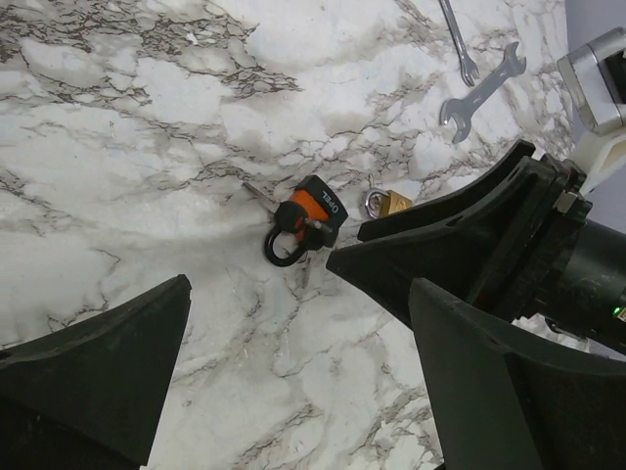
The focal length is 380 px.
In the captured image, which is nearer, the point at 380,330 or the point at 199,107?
the point at 199,107

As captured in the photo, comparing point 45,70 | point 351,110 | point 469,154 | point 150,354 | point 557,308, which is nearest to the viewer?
point 150,354

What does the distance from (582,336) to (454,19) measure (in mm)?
398

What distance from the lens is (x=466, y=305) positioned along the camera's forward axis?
0.369 ft

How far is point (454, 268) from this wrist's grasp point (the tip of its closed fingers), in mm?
89

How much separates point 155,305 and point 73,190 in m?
0.144

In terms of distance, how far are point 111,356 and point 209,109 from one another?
0.706 feet

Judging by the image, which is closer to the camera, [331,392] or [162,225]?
[162,225]

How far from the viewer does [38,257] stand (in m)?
0.211

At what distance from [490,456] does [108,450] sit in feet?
0.298

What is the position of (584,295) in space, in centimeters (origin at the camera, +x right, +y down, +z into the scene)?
(12.9, 2.6, 18.1)

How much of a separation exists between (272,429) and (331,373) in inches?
2.57

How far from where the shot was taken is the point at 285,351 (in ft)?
0.985

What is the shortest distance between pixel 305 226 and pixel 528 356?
227 mm

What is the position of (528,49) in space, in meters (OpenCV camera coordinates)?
(0.313, -0.279, 0.556)

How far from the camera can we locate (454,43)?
1.463 feet

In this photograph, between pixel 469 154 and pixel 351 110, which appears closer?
pixel 351 110

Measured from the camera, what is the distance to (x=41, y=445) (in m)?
0.073

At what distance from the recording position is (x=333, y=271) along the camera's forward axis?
228 millimetres

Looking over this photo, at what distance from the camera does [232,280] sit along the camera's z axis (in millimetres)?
276

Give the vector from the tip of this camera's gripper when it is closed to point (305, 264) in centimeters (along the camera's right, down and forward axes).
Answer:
(-0.2, 0.2, 16.5)

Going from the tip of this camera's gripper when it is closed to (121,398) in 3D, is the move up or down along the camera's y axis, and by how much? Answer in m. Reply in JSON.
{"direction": "down", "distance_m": 0.023}

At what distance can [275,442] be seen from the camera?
292 mm

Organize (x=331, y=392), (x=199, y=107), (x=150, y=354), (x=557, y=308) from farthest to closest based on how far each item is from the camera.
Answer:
(x=331, y=392)
(x=199, y=107)
(x=557, y=308)
(x=150, y=354)

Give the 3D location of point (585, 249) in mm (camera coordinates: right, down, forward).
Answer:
(130, 5, 182)

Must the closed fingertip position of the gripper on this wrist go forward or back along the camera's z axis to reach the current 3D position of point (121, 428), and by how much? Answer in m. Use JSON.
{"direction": "back", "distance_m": 0.049}

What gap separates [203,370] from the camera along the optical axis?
0.262 metres
